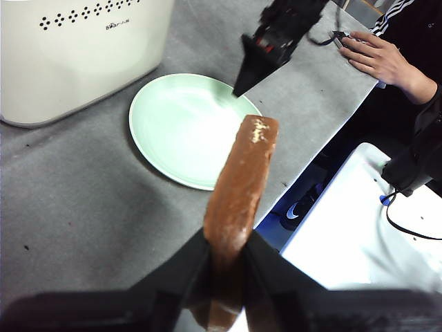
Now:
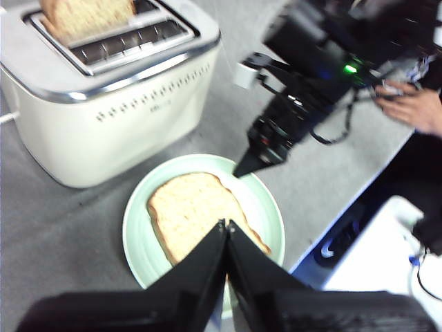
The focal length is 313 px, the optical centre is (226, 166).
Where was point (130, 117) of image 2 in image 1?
[82, 31]
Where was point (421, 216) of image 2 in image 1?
[389, 159]
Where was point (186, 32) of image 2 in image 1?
out of view
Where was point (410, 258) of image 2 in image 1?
[381, 198]
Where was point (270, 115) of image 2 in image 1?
moved
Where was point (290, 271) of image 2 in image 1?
[266, 212]
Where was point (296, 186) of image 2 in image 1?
hidden
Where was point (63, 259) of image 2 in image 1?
[10, 203]
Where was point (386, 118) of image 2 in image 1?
[352, 68]
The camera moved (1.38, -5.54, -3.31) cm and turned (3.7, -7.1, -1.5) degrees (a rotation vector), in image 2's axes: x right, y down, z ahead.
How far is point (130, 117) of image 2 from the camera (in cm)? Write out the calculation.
Match in image 1: (82, 31)
Lens distortion: small
Corrected for the turn = (82, 31) rotated by (-3.7, 7.1, 1.5) degrees = (133, 57)
Shift in y = 57 - 117 = -60 px
Pixels from centre = 57 - 166 = -109 px
Depth = (focal length * move down - pixels from centre * move ahead) / shift = (313 * (-5.54) - (-109) * (-3.31)) / (-60) = (-1734.02 - 360.79) / (-60) = -2094.81 / (-60) = 34.9 cm
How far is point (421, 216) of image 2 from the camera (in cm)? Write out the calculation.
Match in image 1: (389, 159)
Lens distortion: small
Corrected for the turn = (389, 159) rotated by (-3.7, 7.1, 1.5) degrees = (442, 185)
Shift in y = 185 - 216 = -31 px
Pixels from centre = 185 - 166 = 19 px
Depth = (focal length * move down - pixels from centre * move ahead) / shift = (313 * (-5.54) - 19 * (-3.31)) / (-31) = (-1734.02 - (-62.89)) / (-31) = -1671.13 / (-31) = 53.9 cm
